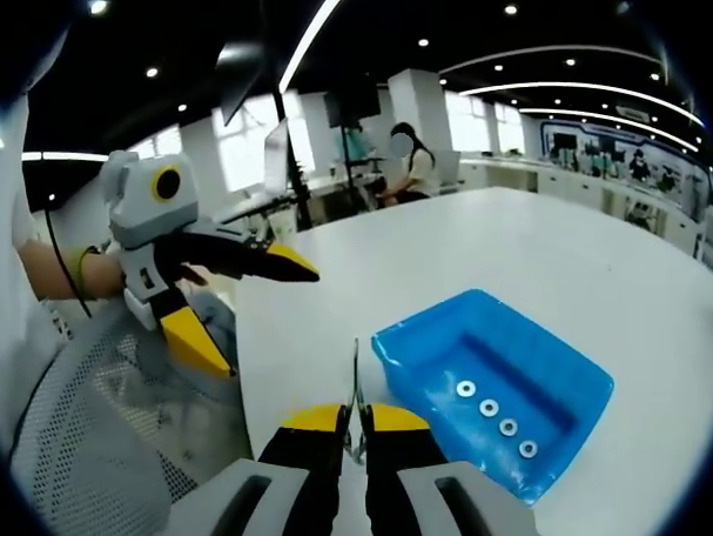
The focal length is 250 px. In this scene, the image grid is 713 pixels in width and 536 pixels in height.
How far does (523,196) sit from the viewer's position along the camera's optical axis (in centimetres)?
80.8

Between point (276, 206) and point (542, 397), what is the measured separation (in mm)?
742

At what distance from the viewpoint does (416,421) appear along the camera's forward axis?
0.08 m

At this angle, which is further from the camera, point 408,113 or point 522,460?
point 408,113

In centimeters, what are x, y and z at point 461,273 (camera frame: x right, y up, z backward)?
(16.2, -0.7, -36.2)

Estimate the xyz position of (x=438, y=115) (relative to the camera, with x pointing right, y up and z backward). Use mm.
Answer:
(1347, 2520, -3370)

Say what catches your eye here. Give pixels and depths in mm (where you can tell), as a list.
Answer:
- container [525, 376]: 164 mm
- tweezers [355, 381]

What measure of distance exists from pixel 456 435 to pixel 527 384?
0.341ft

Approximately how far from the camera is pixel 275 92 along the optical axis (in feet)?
2.34

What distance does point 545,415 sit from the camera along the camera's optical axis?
0.13 meters

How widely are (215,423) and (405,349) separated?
0.19 metres

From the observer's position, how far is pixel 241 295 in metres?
0.41

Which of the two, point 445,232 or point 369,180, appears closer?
point 445,232

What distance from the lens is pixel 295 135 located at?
365.8cm

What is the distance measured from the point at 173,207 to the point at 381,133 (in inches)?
183.12

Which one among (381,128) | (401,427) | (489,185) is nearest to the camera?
(401,427)

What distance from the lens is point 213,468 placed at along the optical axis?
0.12 metres

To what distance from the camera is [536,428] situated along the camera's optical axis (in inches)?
4.84
